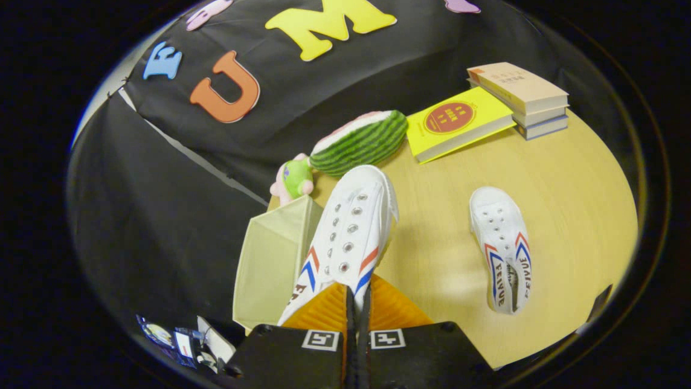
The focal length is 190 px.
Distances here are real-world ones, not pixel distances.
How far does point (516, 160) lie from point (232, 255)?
1.193 metres

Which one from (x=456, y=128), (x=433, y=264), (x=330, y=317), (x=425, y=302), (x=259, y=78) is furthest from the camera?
(x=259, y=78)

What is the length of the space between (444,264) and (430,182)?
0.215 meters

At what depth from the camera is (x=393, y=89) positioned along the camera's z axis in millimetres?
579

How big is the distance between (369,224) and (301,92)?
0.654 metres

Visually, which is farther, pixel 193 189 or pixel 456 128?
pixel 193 189

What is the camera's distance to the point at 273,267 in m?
0.394

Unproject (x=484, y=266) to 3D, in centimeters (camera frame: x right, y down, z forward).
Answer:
(22.4, 13.4, 23.6)

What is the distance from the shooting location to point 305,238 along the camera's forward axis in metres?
0.274

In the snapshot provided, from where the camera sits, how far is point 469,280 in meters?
0.236

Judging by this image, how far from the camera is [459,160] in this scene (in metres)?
0.394

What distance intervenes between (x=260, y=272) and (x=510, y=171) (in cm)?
58.6

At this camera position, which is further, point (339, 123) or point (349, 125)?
point (339, 123)

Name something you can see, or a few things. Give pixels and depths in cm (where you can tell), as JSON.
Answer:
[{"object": "white canvas shoe", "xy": [348, 232], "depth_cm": 15.7}, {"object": "plush watermelon slice", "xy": [364, 141], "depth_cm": 44.6}, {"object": "wooden table", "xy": [569, 184]}, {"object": "yellow book", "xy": [454, 127], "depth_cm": 38.3}, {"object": "storage box", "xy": [273, 269], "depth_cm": 39.2}]

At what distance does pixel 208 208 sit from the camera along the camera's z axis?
0.801 m

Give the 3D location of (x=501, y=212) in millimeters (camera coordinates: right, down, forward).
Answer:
(247, 31, 235)

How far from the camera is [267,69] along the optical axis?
50.6 centimetres

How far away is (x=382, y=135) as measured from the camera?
17.60 inches
